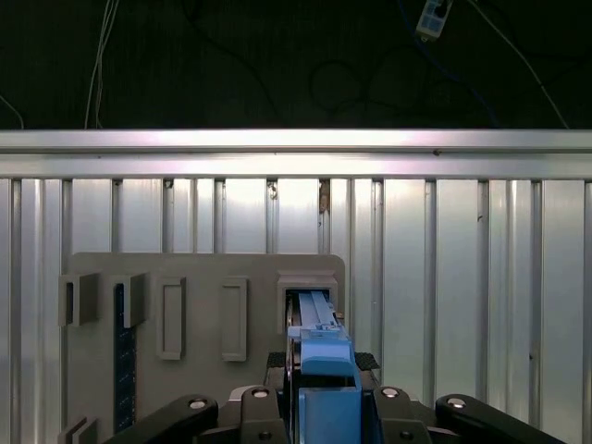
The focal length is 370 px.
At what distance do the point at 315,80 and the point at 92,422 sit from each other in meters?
1.042

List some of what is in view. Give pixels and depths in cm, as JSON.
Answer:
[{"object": "blue caddy", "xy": [319, 371], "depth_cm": 12.8}]

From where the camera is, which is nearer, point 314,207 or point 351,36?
point 314,207

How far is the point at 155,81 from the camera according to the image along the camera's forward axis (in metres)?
1.118

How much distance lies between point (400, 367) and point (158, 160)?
0.800ft

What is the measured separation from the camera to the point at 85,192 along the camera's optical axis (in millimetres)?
282

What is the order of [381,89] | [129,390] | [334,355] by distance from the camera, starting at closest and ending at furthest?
[334,355], [129,390], [381,89]

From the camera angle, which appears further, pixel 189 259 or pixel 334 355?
pixel 189 259

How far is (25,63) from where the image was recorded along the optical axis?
1.136m

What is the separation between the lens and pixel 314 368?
129mm

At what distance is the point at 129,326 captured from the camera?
9.79 inches

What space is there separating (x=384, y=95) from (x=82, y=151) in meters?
0.985

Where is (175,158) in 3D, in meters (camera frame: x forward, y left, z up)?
(0.281, 0.092, 0.053)

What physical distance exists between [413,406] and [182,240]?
21.1cm

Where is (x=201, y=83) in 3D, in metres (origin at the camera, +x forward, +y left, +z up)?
(1.113, 0.284, 0.438)

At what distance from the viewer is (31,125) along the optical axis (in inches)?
44.61

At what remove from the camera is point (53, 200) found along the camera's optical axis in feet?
0.928

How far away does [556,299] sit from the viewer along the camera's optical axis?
0.907 ft
